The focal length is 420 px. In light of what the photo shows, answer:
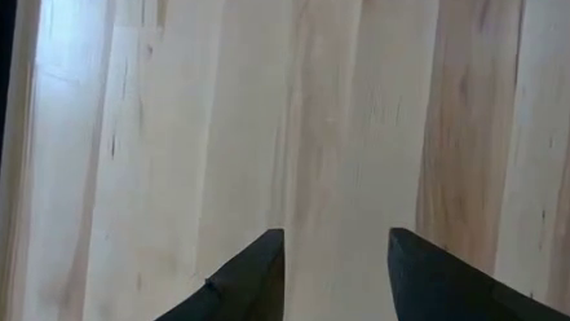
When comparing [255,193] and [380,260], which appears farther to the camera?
[255,193]

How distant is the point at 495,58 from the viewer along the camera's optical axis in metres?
0.225

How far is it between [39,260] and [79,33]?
0.179m

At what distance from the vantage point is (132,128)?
0.306 metres

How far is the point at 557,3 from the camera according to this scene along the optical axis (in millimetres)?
216

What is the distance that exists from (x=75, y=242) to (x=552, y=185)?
32.2 cm

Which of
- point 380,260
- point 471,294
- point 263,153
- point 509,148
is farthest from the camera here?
point 263,153

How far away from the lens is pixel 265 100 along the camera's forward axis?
27.1 centimetres

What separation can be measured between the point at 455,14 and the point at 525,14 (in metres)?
0.036

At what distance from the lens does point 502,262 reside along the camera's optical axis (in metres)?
0.219

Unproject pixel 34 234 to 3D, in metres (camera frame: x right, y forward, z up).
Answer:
(-0.198, 0.335, -0.059)

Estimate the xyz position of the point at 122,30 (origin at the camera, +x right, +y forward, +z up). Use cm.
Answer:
(-11.8, 31.3, 9.4)

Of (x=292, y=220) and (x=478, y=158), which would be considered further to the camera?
(x=292, y=220)

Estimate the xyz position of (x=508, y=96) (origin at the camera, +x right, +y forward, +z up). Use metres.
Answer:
(0.121, 0.222, 0.035)

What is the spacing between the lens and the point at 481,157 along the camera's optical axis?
0.740ft

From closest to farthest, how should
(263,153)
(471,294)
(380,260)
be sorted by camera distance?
(471,294)
(380,260)
(263,153)

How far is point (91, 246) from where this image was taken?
1.032ft

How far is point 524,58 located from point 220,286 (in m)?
0.218

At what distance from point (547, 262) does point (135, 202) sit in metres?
0.263

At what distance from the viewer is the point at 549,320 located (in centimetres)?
6.0

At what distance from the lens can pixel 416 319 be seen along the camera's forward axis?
8.5 cm

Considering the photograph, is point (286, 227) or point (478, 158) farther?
point (286, 227)

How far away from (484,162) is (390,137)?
0.053 metres
